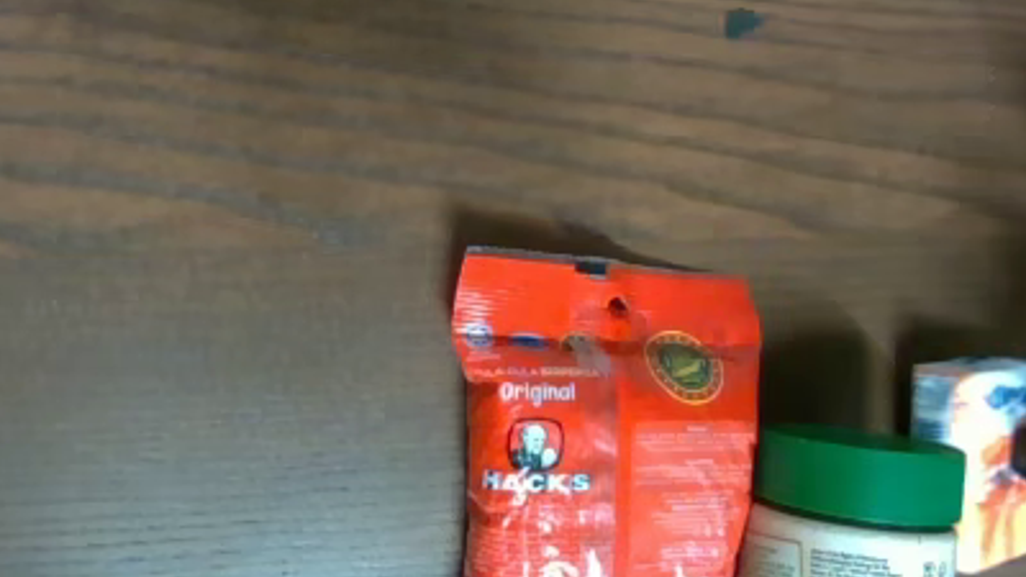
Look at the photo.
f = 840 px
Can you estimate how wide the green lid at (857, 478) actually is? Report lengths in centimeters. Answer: 2.7 centimeters
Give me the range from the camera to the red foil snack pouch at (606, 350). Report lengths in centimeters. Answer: 26.5 centimeters
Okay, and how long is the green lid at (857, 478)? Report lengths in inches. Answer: 2.4 inches
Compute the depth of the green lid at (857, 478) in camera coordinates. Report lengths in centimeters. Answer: 25.3 centimeters
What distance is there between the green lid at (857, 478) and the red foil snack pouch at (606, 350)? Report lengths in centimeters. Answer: 8.6 centimeters
